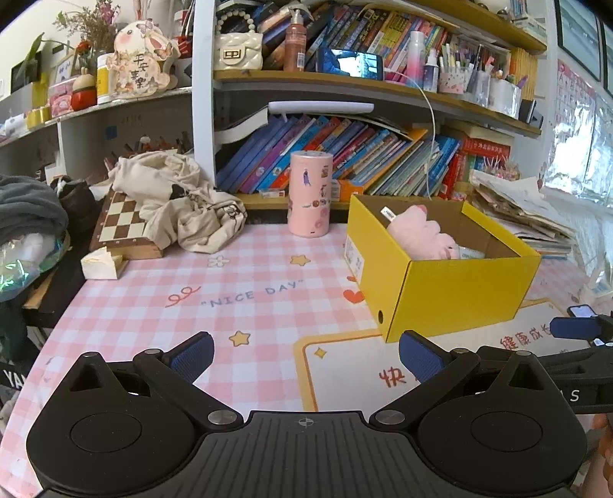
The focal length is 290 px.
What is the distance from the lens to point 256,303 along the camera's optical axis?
1.274ft

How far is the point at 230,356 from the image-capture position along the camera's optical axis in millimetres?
304

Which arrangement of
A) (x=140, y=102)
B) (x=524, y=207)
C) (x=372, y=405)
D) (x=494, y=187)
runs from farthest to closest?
(x=140, y=102) > (x=494, y=187) > (x=524, y=207) > (x=372, y=405)

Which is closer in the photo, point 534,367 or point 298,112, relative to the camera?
point 534,367

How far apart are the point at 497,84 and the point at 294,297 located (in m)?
0.718

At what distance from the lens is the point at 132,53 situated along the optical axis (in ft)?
1.234

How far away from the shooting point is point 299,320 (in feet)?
1.195

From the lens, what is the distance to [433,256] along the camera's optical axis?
33.1cm

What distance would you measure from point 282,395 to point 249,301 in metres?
0.160

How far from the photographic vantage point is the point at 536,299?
41.6 centimetres

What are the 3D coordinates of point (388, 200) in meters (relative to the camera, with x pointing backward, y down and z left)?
(-0.460, -0.108, -0.136)

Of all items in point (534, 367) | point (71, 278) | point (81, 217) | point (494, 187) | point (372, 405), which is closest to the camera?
point (534, 367)

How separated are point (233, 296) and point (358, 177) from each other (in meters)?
0.451

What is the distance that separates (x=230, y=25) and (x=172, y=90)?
188 mm

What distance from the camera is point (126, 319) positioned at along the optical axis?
335 millimetres

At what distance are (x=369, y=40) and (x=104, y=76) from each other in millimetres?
619

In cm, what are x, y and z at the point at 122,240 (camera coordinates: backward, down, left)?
(-43.0, -4.3, 32.8)

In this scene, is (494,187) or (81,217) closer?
(81,217)

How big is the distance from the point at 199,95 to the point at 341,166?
1.209ft

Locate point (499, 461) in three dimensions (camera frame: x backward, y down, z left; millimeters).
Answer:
(-38, 40, -39)

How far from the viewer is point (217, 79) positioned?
468 millimetres

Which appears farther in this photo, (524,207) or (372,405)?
(524,207)

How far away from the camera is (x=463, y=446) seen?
4.5cm
